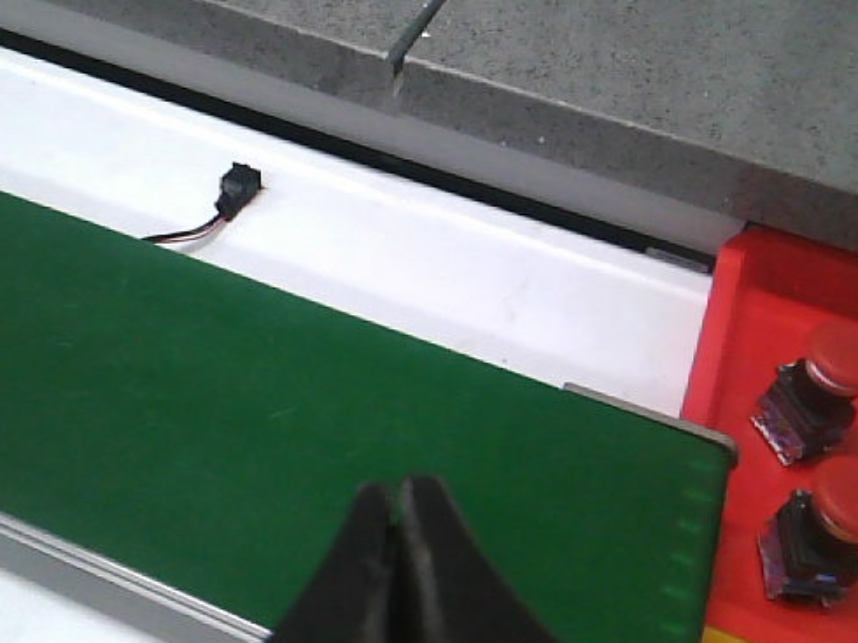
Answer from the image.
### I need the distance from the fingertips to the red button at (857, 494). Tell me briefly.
I'd put it at 0.299m.

